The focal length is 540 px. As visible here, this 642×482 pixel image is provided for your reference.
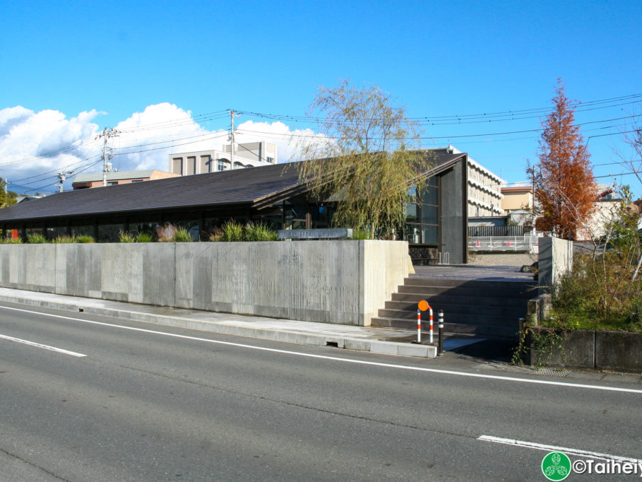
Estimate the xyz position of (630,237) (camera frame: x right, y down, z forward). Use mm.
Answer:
(6934, -72, 11935)

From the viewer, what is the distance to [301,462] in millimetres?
5131

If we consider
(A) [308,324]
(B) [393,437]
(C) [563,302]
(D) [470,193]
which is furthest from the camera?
(D) [470,193]

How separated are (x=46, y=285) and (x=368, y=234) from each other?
1704 centimetres

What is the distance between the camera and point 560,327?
31.2ft

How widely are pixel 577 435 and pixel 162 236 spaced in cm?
1795

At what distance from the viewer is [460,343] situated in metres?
11.8

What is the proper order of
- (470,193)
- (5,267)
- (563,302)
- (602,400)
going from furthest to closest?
(470,193)
(5,267)
(563,302)
(602,400)

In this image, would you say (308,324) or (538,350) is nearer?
(538,350)

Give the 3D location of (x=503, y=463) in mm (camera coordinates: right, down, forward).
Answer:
(1719, 2092, 5032)

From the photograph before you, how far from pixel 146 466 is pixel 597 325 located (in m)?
7.87

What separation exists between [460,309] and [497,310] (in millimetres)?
999

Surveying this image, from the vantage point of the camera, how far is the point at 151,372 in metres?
9.25

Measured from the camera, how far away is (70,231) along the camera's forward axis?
30.6 m

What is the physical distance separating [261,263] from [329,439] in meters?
11.0

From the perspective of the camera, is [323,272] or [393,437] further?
[323,272]

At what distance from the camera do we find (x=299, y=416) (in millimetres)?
6685

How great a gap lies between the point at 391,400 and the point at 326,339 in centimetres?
511

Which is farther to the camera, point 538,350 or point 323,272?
point 323,272

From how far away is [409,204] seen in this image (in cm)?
2604

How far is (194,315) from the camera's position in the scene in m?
16.9

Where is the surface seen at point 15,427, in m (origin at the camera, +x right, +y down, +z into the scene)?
(-3.53, 2.16, 6.33)

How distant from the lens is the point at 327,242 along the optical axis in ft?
49.1
